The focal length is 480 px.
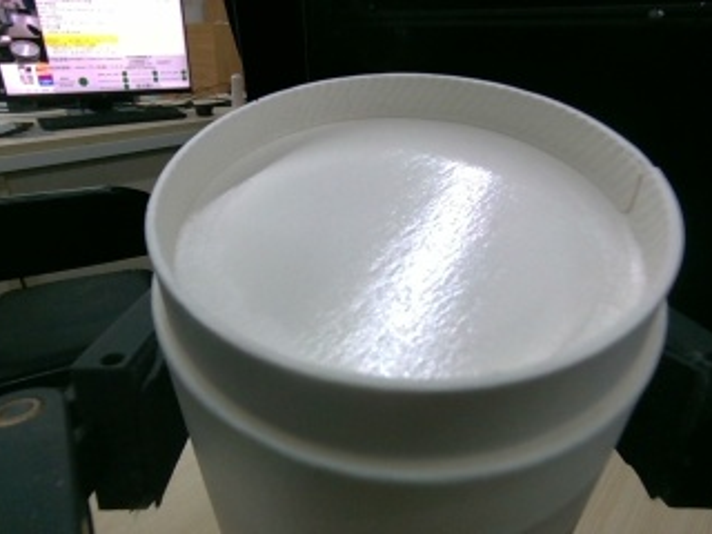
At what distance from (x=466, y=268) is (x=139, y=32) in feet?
6.20

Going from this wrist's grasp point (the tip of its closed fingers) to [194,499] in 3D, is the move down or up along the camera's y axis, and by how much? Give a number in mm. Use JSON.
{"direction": "down", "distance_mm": 191}

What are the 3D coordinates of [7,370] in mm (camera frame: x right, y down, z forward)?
(-672, 200, 898)

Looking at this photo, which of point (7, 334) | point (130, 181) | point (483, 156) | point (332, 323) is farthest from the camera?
point (130, 181)

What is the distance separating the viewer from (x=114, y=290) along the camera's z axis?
3.835 ft

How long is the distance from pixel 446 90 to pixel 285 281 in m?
0.06

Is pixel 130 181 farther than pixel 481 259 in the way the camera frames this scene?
Yes

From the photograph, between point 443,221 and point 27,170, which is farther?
point 27,170

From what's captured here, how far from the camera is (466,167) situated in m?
0.09

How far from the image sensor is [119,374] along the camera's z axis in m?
0.07

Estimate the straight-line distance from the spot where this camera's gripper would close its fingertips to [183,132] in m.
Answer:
1.58

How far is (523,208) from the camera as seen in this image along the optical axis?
3.39 inches

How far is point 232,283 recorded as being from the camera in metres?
0.07

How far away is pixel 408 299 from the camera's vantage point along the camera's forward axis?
0.07 m

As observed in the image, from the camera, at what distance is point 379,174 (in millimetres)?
92

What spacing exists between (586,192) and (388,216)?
0.117 feet

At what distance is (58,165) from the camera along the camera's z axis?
130.4 centimetres

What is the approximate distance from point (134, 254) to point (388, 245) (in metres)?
0.95

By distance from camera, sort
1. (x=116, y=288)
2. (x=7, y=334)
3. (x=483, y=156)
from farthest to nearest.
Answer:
(x=116, y=288) → (x=7, y=334) → (x=483, y=156)

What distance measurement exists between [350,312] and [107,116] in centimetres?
175.3

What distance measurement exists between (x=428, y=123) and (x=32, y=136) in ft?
5.03

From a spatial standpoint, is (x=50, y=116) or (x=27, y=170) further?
(x=50, y=116)

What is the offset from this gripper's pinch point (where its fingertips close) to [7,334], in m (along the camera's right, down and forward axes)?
(-0.749, 0.138, 0.879)

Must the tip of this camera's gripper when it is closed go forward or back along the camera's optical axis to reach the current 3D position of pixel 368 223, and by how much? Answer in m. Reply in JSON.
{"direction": "back", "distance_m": 0.029}

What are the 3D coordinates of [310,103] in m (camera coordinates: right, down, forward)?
(-0.010, -0.034, 0.100)

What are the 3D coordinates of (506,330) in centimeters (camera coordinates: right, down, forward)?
(2.1, 0.9, 7.0)

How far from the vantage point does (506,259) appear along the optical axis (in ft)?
0.26
